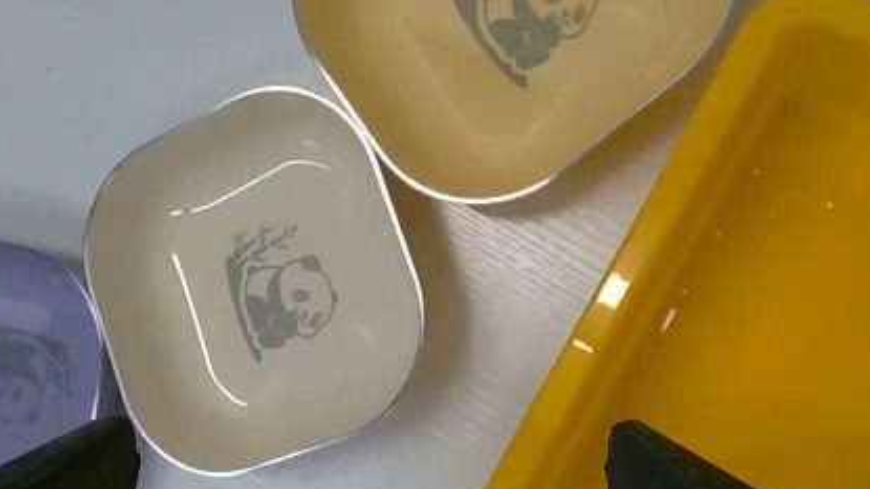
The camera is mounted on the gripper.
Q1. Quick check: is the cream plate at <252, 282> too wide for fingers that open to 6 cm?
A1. Yes

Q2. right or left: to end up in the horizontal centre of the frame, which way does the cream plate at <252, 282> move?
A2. Right

